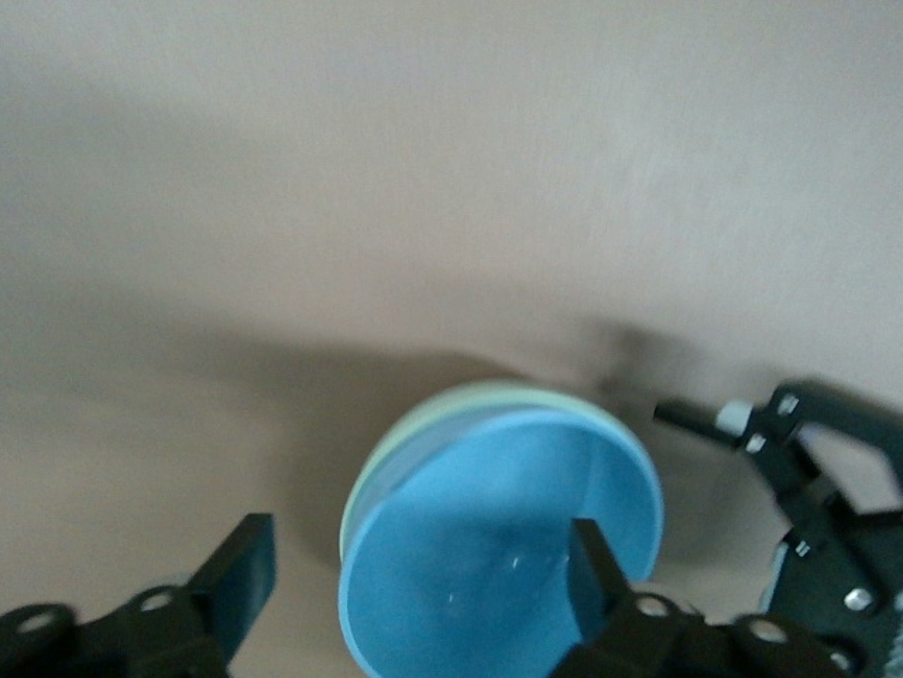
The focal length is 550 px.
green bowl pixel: 460,400
